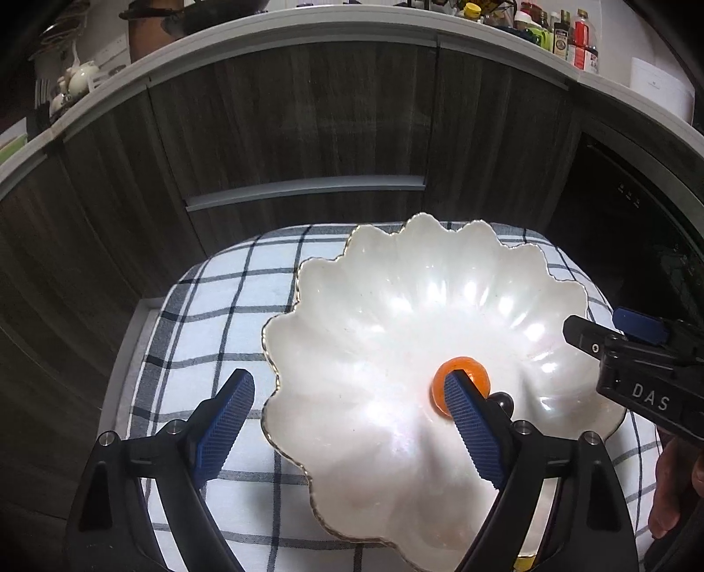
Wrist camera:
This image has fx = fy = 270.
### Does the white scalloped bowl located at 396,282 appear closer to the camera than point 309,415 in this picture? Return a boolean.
False

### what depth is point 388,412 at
195mm

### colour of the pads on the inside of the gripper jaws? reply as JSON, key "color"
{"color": "blue"}

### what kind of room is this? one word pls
Kitchen

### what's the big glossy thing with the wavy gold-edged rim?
a scalloped bowl

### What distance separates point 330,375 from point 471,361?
105mm

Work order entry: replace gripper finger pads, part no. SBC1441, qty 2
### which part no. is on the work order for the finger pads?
SBC1441

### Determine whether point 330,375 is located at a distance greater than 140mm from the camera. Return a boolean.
True

